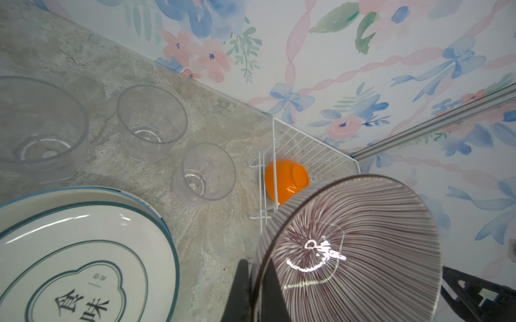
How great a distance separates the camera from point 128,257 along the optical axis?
8.61 inches

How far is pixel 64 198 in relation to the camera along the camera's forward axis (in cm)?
19.9

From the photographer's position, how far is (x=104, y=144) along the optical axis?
27.1cm

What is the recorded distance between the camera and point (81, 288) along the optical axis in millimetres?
187

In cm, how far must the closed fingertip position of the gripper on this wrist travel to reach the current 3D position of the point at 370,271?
9.5

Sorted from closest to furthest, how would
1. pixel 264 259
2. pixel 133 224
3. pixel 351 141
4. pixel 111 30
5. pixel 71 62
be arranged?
pixel 264 259
pixel 133 224
pixel 71 62
pixel 111 30
pixel 351 141

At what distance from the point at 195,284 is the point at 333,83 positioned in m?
0.525

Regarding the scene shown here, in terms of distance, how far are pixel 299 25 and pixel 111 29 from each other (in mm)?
352

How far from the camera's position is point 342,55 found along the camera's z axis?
414mm

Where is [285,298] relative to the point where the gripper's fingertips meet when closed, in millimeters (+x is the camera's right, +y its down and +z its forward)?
(23, 37, 34)

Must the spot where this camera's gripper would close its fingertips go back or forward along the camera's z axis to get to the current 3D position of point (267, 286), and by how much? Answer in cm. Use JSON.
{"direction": "back", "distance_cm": 2.1}

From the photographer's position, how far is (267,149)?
0.473 m

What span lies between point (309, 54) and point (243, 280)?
17.71 inches

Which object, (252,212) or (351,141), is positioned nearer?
(252,212)

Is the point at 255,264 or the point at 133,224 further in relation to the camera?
the point at 133,224

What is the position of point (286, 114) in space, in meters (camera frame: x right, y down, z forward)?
(0.105, -0.154, 0.576)

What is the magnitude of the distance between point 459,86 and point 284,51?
1.772ft

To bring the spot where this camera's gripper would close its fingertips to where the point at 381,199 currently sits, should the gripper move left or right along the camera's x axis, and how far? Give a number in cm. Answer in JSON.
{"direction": "right", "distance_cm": 8.3}

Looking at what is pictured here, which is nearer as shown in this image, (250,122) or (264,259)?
(264,259)

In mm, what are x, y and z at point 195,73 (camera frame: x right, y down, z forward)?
(-136, -203, 421)

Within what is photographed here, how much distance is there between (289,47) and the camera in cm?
38.8

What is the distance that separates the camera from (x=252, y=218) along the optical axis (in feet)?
1.260

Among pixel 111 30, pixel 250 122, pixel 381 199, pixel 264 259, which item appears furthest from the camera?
pixel 250 122

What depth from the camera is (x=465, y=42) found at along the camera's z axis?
408mm

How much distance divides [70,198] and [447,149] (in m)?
0.971

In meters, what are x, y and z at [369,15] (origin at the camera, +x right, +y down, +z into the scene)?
(0.223, -0.270, 0.347)

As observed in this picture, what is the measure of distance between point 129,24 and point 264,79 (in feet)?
0.936
